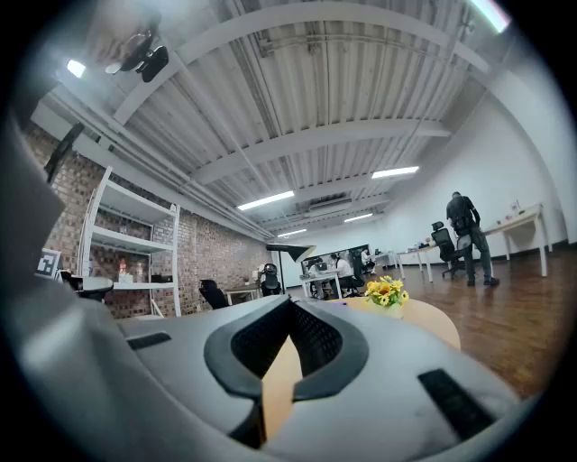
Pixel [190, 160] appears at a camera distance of 1.9m.
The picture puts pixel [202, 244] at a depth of 2.6m.
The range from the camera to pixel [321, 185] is 3.5m.
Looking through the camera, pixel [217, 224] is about 3.3m away.
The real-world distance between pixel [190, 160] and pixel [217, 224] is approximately 1.7m.
